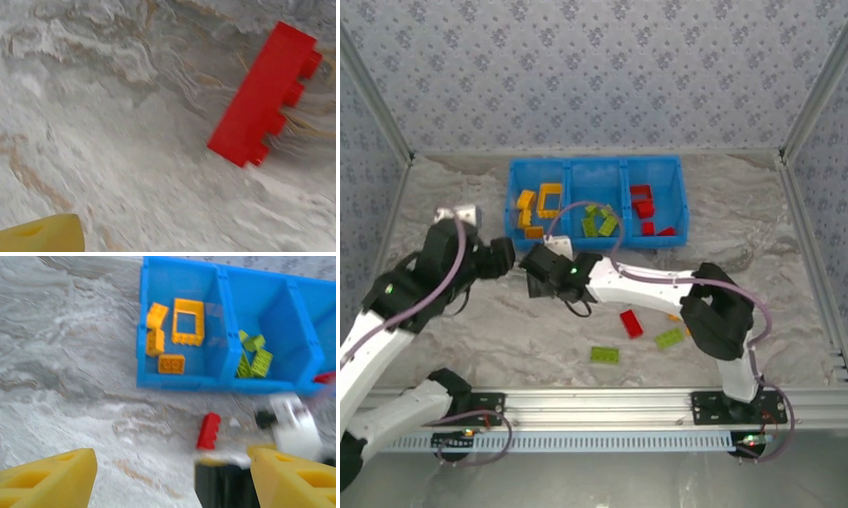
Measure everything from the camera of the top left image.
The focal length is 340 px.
In this image, the long red brick at pixel <267, 94> sits on the gripper's right.
